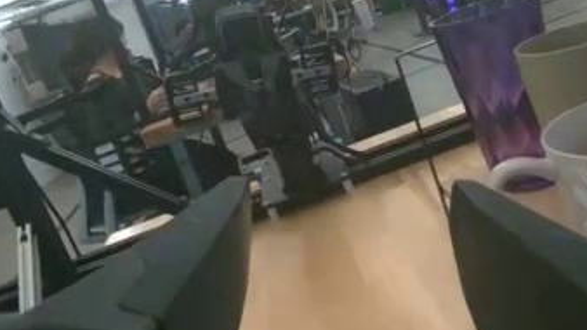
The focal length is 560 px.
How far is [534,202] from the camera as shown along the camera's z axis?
0.465m

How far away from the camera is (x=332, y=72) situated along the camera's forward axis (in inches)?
24.79

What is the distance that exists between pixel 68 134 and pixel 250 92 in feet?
5.647

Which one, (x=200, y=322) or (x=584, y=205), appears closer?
(x=200, y=322)

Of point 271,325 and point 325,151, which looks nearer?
point 271,325

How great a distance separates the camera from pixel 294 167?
0.767m

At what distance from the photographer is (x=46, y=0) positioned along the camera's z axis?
3.946 metres

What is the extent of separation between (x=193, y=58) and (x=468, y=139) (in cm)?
39.2

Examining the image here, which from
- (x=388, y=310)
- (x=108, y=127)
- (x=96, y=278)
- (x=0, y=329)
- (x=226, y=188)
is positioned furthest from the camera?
(x=108, y=127)

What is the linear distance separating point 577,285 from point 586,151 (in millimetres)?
325

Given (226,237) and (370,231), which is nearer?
(226,237)

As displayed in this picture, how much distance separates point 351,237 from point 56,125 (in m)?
1.753

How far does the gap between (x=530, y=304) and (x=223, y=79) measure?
0.536 m

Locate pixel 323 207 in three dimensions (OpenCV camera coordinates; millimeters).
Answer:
(40, 54, 743)

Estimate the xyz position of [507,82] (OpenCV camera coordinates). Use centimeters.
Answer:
(18.0, -7.0, 46.7)

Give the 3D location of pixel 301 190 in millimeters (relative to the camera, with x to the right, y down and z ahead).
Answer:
(11, 33, 766)

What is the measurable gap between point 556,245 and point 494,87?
1.394 feet

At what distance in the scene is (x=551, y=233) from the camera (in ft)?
0.275

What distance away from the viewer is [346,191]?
767 millimetres

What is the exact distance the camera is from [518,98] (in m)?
0.470

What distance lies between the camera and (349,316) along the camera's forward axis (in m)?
0.492

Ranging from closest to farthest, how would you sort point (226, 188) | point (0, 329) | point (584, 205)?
point (0, 329) < point (226, 188) < point (584, 205)

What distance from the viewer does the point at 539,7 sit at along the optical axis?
1.484 feet
